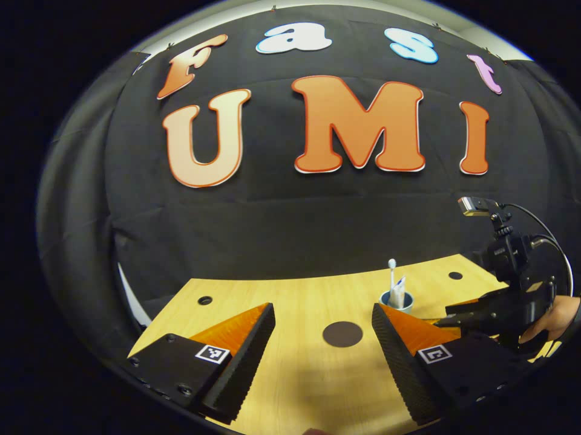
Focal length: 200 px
Find the cup and give the pixel. Write 'null' for anything that's not in the picture.
column 397, row 298
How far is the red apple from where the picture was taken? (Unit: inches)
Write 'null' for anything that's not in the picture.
null
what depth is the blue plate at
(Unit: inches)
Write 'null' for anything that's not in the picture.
null
